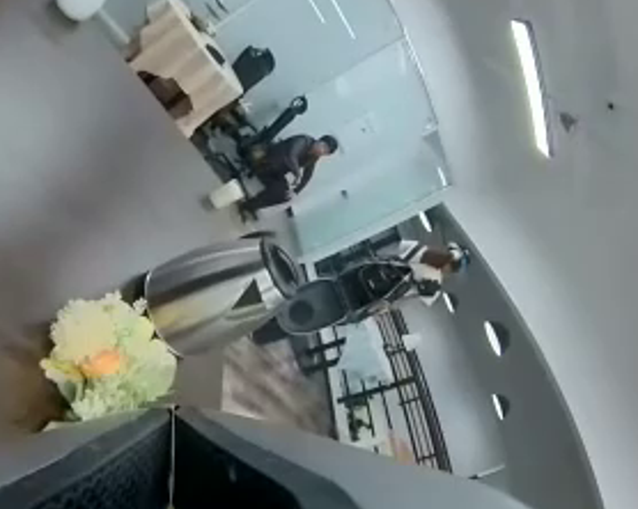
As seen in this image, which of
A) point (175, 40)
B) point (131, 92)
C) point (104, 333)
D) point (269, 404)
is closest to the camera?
point (104, 333)

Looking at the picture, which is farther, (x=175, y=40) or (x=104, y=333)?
(x=175, y=40)

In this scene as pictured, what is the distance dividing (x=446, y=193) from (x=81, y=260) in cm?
476.1

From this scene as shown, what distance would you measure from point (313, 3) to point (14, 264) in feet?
11.47

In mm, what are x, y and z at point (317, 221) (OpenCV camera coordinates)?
(-8, -437, 4785)

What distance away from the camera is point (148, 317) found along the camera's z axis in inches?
16.83

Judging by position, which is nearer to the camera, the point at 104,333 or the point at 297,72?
the point at 104,333

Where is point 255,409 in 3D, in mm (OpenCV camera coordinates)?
(-352, 992, 2151)

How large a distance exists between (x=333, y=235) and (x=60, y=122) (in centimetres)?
454.5

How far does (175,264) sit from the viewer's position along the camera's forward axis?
452 mm

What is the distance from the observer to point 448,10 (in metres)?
3.18

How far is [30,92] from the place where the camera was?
14.12 inches

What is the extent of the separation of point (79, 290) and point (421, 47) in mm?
3933

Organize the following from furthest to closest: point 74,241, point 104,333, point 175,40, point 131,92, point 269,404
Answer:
point 269,404 → point 175,40 → point 131,92 → point 74,241 → point 104,333

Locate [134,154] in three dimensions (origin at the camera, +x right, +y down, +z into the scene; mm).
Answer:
(-338, -195, 585)

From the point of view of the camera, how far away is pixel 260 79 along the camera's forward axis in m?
2.66

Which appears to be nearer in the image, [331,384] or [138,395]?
[138,395]

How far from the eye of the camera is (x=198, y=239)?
0.69 meters

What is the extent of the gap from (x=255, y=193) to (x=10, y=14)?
351.3 centimetres

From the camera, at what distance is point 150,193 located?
0.58 metres

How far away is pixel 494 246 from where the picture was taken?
406.0 cm

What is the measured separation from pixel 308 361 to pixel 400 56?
10.356 ft

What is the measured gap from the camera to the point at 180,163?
0.78m
